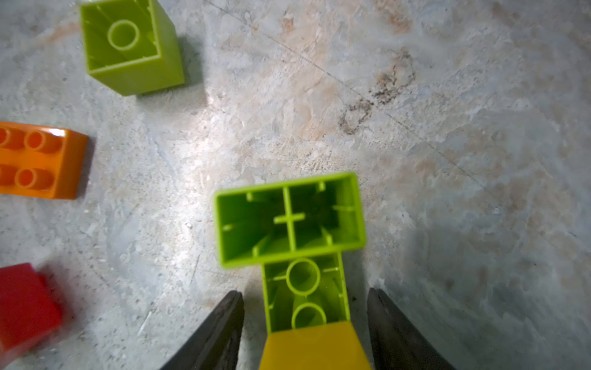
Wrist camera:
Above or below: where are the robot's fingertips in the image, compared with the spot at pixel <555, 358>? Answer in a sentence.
The robot's fingertips appear above the spot at pixel <555, 358> in the image.
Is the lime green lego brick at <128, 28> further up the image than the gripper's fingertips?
Yes.
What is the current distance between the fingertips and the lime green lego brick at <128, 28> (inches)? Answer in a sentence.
The lime green lego brick at <128, 28> lies roughly 5.5 in from the fingertips.
